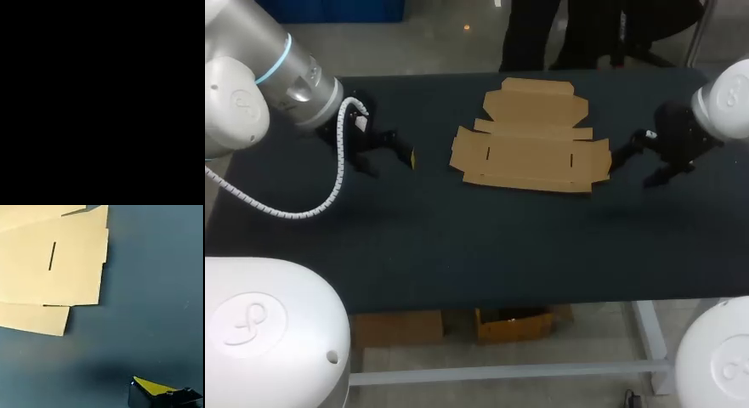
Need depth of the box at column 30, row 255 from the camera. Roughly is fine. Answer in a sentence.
The depth is 10 inches.

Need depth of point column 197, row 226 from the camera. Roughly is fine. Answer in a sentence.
The depth is 8 inches.

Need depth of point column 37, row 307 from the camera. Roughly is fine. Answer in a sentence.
The depth is 9 inches.

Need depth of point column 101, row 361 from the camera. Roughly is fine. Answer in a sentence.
The depth is 8 inches.

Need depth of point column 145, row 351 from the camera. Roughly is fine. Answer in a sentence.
The depth is 8 inches.

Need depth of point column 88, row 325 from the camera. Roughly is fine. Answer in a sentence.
The depth is 9 inches.

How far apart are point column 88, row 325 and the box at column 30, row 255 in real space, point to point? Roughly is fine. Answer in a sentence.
It comes to 6 inches.

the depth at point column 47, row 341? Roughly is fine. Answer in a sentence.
The depth is 9 inches.

